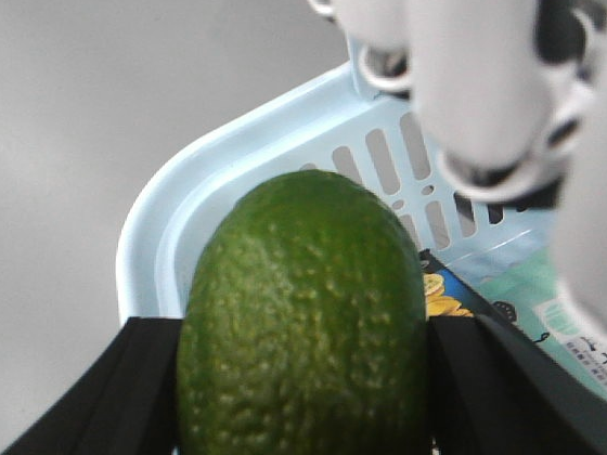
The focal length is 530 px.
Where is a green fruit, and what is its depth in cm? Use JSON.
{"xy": [302, 375], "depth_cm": 9.2}
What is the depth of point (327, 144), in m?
0.257
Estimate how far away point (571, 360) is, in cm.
28.7
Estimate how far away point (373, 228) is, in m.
0.108
